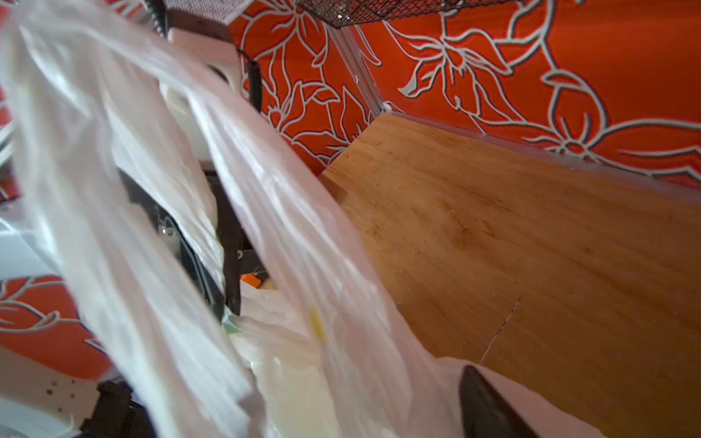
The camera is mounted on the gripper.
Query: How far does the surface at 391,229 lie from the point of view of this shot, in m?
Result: 0.500 m
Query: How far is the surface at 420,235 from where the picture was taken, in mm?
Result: 457 mm
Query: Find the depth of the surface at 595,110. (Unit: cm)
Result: 34.2 cm
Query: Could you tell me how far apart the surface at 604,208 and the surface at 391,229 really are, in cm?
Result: 29.1 cm
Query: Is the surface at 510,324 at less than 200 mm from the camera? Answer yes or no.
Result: No
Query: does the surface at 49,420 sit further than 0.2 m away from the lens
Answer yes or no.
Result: Yes
